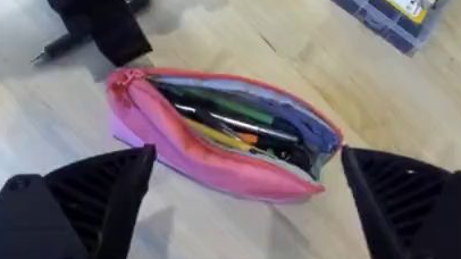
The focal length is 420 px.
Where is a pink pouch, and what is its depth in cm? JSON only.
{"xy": [256, 176], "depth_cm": 36.8}
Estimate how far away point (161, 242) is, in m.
0.407
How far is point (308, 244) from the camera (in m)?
0.438
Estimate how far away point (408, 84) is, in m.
0.517
